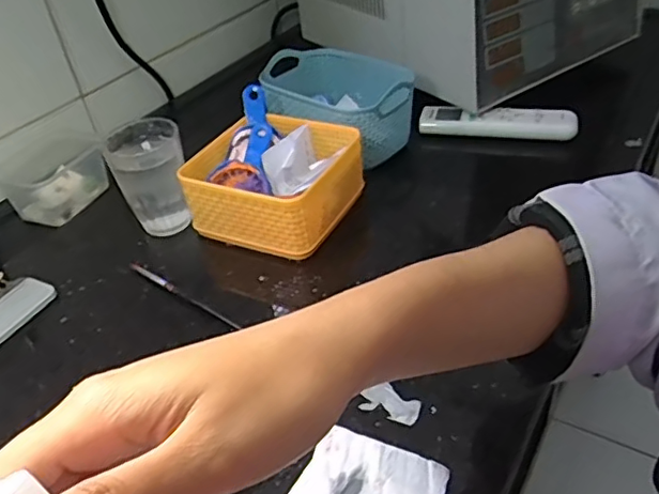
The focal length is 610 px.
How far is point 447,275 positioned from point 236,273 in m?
0.323

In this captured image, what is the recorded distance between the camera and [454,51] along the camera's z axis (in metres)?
0.670

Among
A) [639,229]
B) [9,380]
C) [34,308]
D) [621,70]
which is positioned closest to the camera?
[639,229]

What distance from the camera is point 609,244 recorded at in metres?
0.280

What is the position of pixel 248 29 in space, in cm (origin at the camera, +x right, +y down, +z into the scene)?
(-14.2, -38.4, 108.2)

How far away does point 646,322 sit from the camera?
0.283m

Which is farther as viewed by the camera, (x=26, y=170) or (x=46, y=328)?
(x=26, y=170)

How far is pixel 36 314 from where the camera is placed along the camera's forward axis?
51.1cm

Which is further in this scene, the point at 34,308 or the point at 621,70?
the point at 621,70

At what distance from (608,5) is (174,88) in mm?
827

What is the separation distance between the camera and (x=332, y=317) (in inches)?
8.43

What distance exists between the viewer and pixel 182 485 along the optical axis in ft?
0.552

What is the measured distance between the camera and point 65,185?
68.5cm

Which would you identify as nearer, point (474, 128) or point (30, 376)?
point (30, 376)

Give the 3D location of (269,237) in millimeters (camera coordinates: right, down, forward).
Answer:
(-52, -8, 527)

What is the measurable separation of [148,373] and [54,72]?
64.9 cm

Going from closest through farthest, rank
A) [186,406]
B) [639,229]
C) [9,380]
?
[186,406] → [639,229] → [9,380]

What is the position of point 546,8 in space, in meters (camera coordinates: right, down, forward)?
(0.254, -0.280, 0.699)

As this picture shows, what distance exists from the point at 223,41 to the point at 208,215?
680 millimetres

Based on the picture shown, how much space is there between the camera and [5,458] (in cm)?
17.8

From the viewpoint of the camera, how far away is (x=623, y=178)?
0.306 m

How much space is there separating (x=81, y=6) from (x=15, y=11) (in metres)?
0.068

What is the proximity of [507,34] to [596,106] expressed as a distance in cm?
24.0
